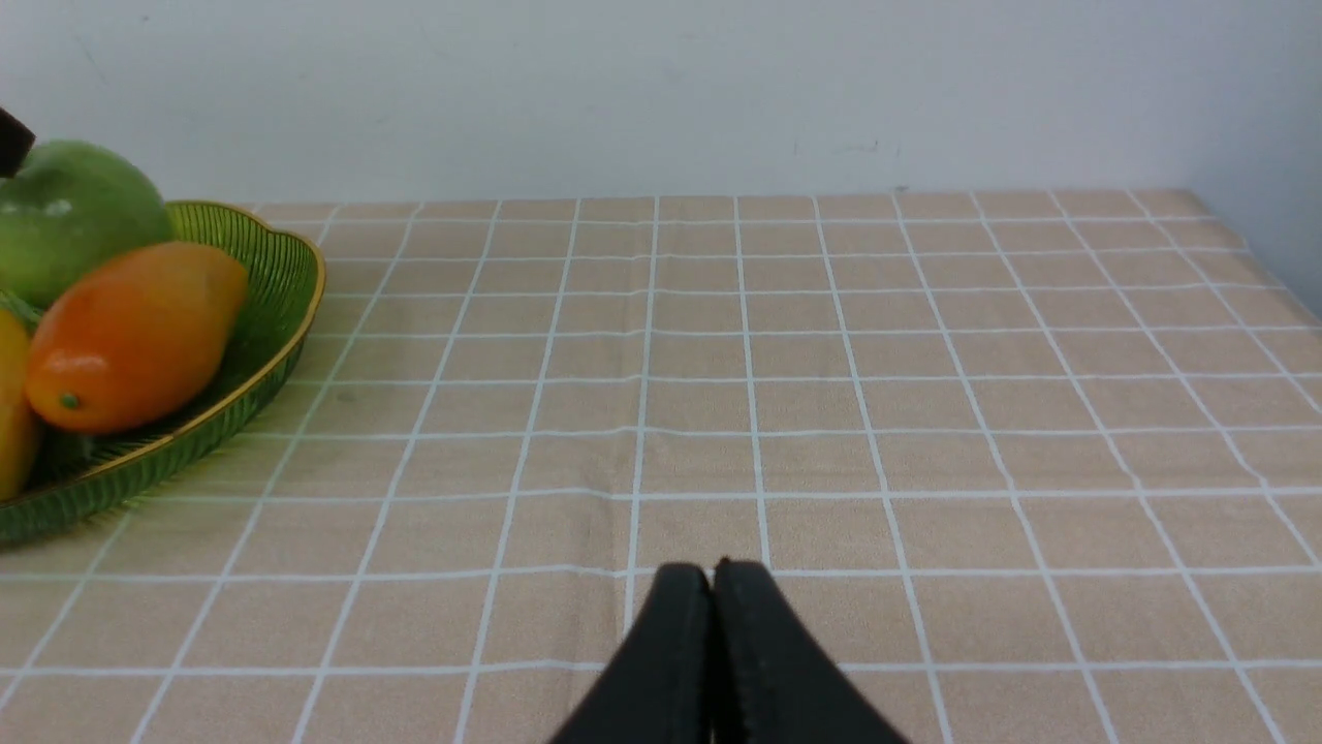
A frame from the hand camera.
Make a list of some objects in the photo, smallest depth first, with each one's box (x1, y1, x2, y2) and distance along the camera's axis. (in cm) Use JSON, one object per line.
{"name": "green woven basket", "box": [0, 202, 326, 547], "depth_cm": 32.9}
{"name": "yellow fruit", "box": [0, 309, 42, 501], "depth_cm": 36.1}
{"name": "green fruit", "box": [0, 141, 172, 309], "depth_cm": 40.9}

